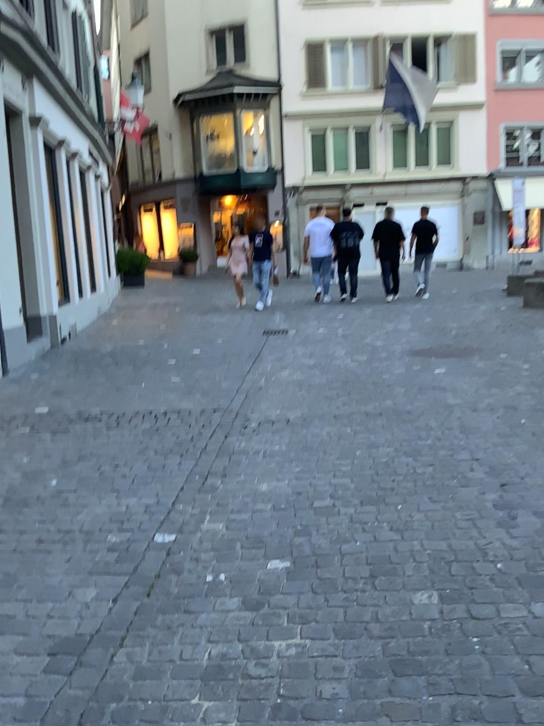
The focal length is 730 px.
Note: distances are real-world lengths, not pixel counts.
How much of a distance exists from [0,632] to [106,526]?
870 millimetres

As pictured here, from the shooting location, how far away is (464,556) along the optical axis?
106 inches

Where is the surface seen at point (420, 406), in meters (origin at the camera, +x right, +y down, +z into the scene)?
(1.01, 0.30, 4.94)

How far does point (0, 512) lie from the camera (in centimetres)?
350

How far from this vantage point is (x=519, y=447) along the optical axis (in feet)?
13.1

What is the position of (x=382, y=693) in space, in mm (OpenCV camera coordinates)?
(296, 880, 1937)

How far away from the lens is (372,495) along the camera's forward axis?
3429mm

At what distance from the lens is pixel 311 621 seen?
234cm

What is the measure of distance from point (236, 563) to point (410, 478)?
1.17 meters

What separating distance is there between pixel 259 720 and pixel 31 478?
2474mm

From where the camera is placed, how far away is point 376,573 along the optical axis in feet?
8.63

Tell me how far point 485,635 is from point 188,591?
105cm

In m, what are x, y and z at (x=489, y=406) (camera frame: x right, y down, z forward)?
(1.45, 0.29, 4.83)

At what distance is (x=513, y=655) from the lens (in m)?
2.06

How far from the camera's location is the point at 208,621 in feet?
7.87

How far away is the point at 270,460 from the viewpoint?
161 inches
